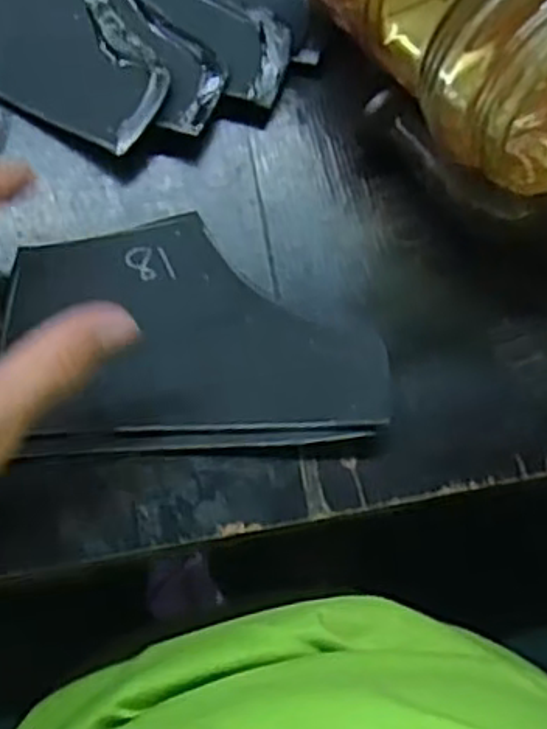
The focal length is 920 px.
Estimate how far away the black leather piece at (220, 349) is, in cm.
33.9
